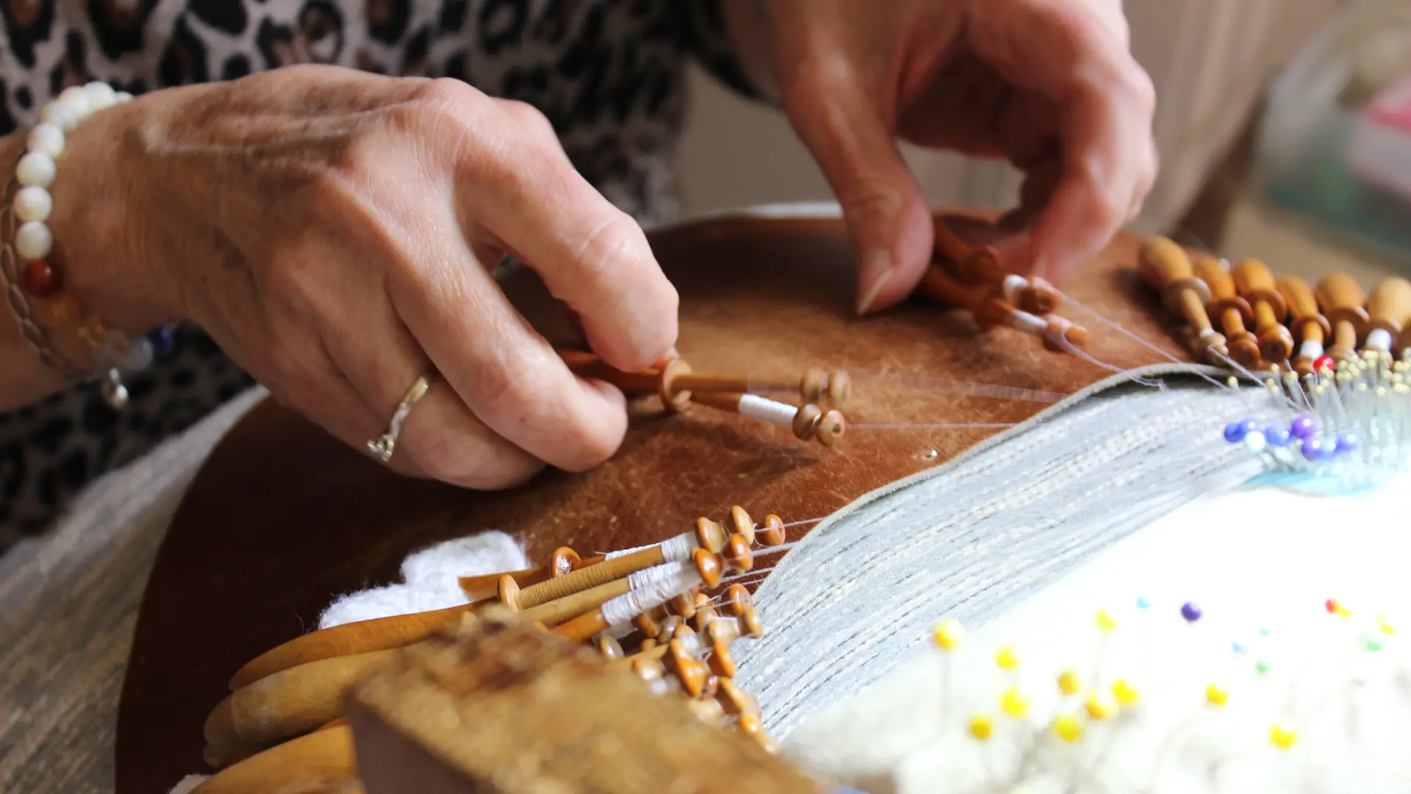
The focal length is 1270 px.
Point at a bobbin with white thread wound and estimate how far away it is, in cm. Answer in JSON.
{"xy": [635, 603], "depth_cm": 23.5}
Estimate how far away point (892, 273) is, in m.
0.347
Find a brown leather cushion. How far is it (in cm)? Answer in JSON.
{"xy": [651, 490], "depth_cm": 28.7}
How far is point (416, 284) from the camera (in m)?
0.262
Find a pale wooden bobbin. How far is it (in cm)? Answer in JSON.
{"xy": [621, 570], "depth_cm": 23.9}
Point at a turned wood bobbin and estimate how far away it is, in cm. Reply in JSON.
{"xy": [1182, 291], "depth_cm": 34.2}
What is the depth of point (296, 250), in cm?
26.8
